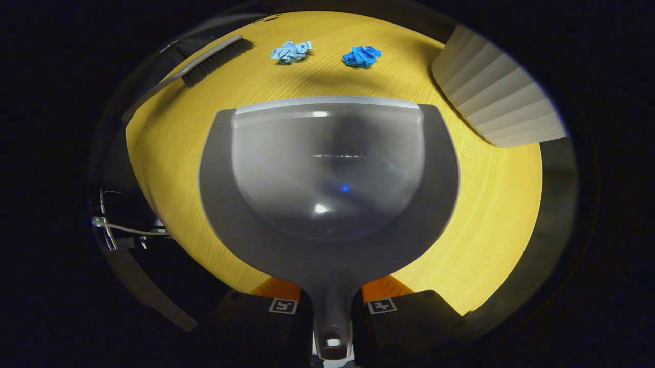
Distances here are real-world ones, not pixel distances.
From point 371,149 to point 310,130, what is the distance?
2.29 inches

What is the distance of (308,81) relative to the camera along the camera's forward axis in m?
0.14

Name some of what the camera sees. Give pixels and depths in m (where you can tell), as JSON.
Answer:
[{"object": "grey dustpan", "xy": [327, 168], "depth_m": 0.142}, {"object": "broom", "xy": [212, 58]}]

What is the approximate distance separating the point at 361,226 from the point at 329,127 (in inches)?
4.20

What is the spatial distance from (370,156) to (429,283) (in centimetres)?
18.3

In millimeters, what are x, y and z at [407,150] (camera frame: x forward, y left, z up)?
(140, -75, 41)

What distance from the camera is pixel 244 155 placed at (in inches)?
5.61

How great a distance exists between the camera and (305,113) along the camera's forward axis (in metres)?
0.14

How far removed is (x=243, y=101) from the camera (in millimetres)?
144

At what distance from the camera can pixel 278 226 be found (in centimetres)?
14.5

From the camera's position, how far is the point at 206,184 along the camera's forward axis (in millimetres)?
109

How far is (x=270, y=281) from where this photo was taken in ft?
0.30

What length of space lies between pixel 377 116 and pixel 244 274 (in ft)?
0.76

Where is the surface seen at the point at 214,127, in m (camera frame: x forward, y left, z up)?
(0.119, 0.109, 0.066)

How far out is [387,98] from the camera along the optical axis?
135 millimetres
